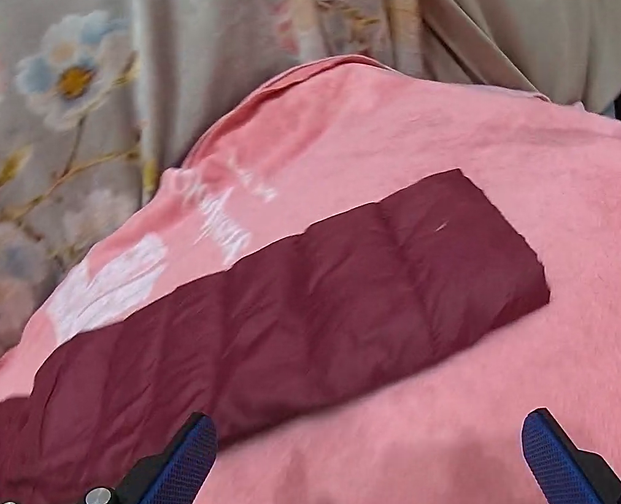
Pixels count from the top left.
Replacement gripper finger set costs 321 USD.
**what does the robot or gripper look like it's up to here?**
It looks like it's handling clothing or fabric, possibly about to grasp or fold a garment.

**Estimate depth: the spot at (484, 222).**
Estimated at 7.7 in.

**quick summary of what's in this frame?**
A dark maroon quilted sleeve-like piece lies across pink fabric with white print, with floral and plain beige cloth behind it and two dark blue-lined gripper fingers at the bottom edge.

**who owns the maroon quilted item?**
Can't tell who owns it from the photo.

**distance camera the sleeve at (320, 316)**
Roughly 8.1 in from the viewpoint.

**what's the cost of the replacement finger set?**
The replacement gripper finger set costs 321 USD.

